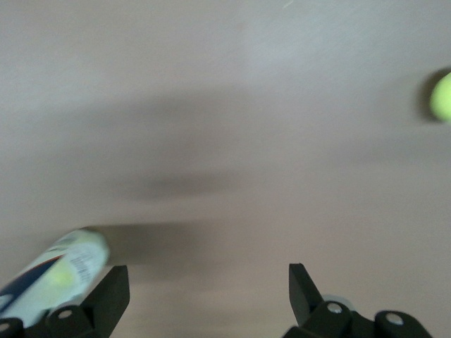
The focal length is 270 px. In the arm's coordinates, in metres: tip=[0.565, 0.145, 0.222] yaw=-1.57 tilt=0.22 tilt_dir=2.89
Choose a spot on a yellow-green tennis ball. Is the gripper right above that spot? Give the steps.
Yellow-green tennis ball: pixel (440, 98)
Where the gripper would land: (226, 160)
Offset right in the picture ≈ 0.258 m
Offset up in the picture ≈ 0.086 m
Picture right, in the arm's axes = (cos(yaw), sin(yaw)) = (cos(-1.57), sin(-1.57)) = (0.001, -1.000)
Picture up, in the arm's axes = (-sin(yaw), cos(yaw)) = (1.000, 0.001)
Move = offset right * picture right + offset up * picture up = 0.258 * (0.001, -1.000) + 0.086 * (1.000, 0.001) = (0.086, -0.258) m
Goal = tip + move = (0.565, 0.145) + (0.086, -0.258) = (0.651, -0.113) m
Distance to move = sqrt(0.086^2 + (-0.258)^2) = 0.272 m
Lined up (within 0.02 m)? 0.272 >= 0.02, so no
